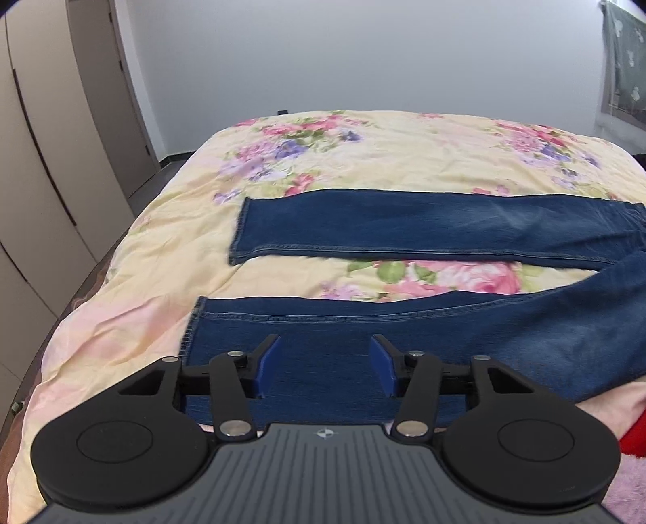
Under 400 cm from the camera, the spot at pixel (x=280, y=39)? (Y/N)
Y

I need the actual distance from the spot at pixel (x=391, y=220) to the spot at pixel (x=170, y=203), not the on-screen one.
approx. 46.3 cm

Need the closer of the spot at pixel (x=236, y=322) and the spot at pixel (x=373, y=138) to the camera.
the spot at pixel (x=236, y=322)

What distance separates the spot at pixel (x=391, y=220) from the camera?
approx. 50.7 cm

Going by depth from the camera, is the spot at pixel (x=170, y=203) the nearer one relative to the spot at pixel (x=384, y=78)? (Y/N)
Y

Give the depth of the spot at pixel (x=493, y=283) relative to the camera.
approx. 38.3 cm

Measure the spot at pixel (x=493, y=283) to the spot at pixel (x=373, y=138), straight line.
approx. 57.2 cm

